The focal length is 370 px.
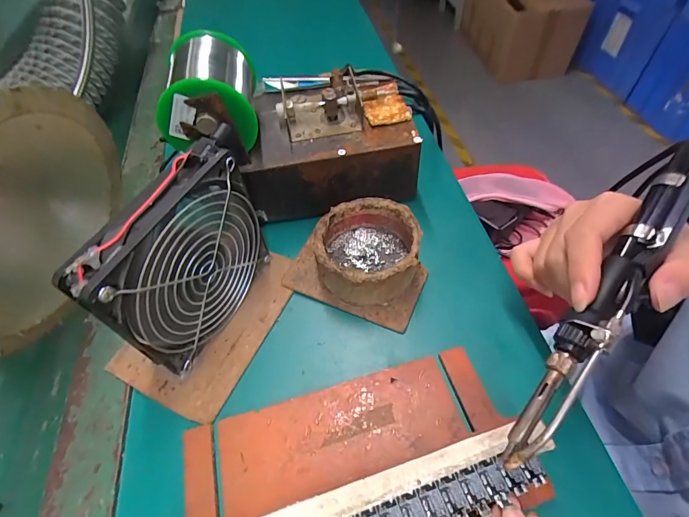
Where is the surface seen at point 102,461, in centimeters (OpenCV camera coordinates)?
(-16.0, 13.4, 24.7)

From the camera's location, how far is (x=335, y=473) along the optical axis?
0.227 m

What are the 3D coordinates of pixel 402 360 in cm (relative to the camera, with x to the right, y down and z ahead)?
(4.2, 7.4, 27.4)

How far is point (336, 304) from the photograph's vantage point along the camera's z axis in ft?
0.993

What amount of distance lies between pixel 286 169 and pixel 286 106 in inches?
2.33

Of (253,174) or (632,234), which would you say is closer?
(632,234)

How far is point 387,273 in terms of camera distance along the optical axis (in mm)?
268

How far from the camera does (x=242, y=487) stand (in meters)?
0.227

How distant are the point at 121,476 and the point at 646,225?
0.348 metres

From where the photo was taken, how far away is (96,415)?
264mm

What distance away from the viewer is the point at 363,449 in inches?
9.26

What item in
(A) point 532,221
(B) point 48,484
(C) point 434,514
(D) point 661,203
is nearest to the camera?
(C) point 434,514

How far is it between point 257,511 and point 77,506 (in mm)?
116

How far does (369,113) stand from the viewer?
32.9cm

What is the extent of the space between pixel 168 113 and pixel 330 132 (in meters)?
0.127

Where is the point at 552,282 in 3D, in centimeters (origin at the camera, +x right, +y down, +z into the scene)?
(12.9, 1.5, 23.3)

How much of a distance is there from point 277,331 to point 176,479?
11.4 cm

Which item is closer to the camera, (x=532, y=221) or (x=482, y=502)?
(x=482, y=502)

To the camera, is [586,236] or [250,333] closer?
[586,236]

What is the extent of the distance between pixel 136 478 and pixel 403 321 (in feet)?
0.682

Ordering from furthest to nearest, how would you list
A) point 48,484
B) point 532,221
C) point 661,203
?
1. point 532,221
2. point 48,484
3. point 661,203

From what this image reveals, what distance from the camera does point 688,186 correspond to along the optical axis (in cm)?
20.3

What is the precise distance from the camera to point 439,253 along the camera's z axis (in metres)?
0.325
